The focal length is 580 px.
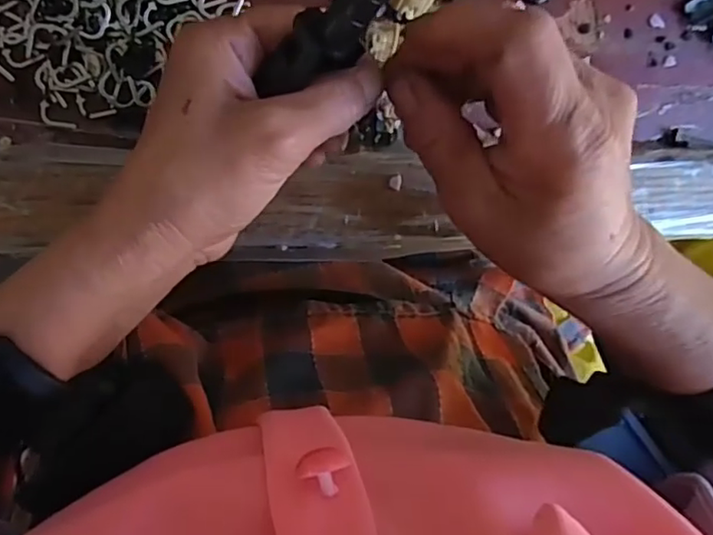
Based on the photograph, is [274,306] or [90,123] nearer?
[90,123]

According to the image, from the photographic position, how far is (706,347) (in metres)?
0.232

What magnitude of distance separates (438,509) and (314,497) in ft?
0.099

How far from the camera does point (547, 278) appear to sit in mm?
212

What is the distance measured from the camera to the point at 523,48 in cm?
15.8

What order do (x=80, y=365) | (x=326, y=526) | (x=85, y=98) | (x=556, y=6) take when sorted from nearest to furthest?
1. (x=326, y=526)
2. (x=80, y=365)
3. (x=85, y=98)
4. (x=556, y=6)

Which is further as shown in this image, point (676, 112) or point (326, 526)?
point (676, 112)

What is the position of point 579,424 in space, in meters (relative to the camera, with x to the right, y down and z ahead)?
(0.084, 0.060, 0.255)

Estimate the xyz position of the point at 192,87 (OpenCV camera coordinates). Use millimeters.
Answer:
(-51, -56, 169)

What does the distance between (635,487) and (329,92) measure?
0.132 metres

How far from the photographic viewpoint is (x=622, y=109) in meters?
0.184

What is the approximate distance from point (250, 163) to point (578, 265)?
0.114 m

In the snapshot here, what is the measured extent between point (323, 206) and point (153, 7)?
0.119m

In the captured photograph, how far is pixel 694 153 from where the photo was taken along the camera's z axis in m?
0.315

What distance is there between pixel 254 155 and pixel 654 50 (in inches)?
9.50

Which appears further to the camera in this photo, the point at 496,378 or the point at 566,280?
the point at 496,378

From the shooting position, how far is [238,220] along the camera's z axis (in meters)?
0.177

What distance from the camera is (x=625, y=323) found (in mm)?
224

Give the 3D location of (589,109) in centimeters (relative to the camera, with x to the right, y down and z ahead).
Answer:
(6.2, -4.5, 16.9)

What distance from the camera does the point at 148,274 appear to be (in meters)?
0.176

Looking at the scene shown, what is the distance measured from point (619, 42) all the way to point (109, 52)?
0.819 feet

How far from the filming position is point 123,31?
23.3 cm

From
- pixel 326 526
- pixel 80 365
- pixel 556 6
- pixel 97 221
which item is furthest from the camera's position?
pixel 556 6
